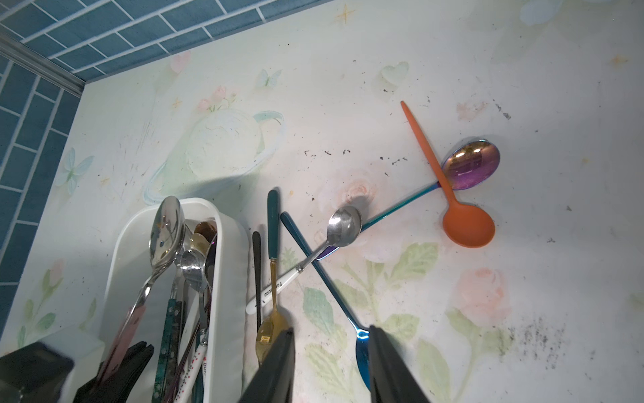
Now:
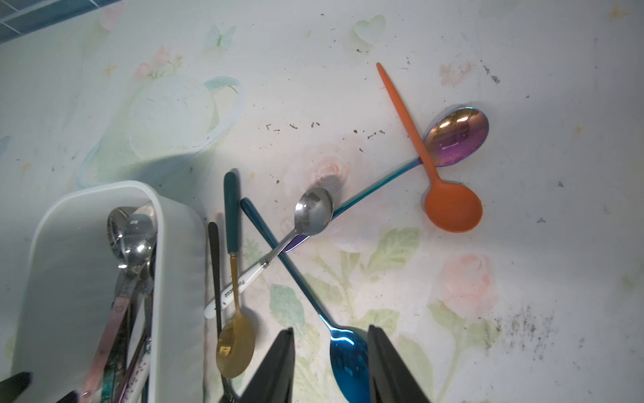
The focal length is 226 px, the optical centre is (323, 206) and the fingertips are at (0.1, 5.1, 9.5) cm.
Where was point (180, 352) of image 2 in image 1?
[227, 344]
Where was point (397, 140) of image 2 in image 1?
[419, 166]
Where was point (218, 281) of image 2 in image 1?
[259, 282]
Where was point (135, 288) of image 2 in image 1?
[188, 287]
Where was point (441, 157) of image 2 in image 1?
[457, 181]
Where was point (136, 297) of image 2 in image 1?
[187, 295]
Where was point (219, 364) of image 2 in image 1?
[259, 353]
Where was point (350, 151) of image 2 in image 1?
[377, 174]
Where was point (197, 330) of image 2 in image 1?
[239, 326]
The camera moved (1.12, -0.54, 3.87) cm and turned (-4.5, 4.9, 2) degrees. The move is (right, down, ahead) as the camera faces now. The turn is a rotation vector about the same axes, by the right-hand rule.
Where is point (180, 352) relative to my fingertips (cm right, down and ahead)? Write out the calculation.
In image 1: (227, 344)
Lens distortion: small
Corrected for the turn = (227, 344) rotated by (4.5, -4.9, -2) degrees = (213, 329)
Shift in x = 213 - 180 = 33 px
Pixels from centre = 213 - 323 = -110 px
Depth = (focal length * move right - pixels from centre * move ahead) / shift = (226 * 1.12 - (-110) * 3.87) / 33 = (253.12 - (-425.7)) / 33 = 678.82 / 33 = 20.6 cm
Right of the camera ≈ -13.1 cm
Down from the camera ≈ 12.4 cm
From the fingertips = (right, down, depth) - fingertips = (-13.1, 12.4, 20.6) - (0.1, 5.1, 9.5) = (-13.2, 7.3, 11.1) cm
Between the fingers? no
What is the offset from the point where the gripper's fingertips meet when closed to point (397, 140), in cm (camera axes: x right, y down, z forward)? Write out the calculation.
In image 1: (419, 166)
Lens distortion: small
Corrected for the turn = (419, 166) rotated by (4.5, -4.9, -2) degrees = (397, 146)
Shift in y = 146 - 140 = 6 px, too small to triangulate
Depth ≈ 22.4 cm
Right of the camera ≈ 7.3 cm
Down from the camera ≈ -6.1 cm
From the fingertips = (right, down, depth) - fingertips = (7.3, -6.1, 22.4) - (0.1, 5.1, 9.5) = (7.2, -11.2, 12.9) cm
Between the fingers? no
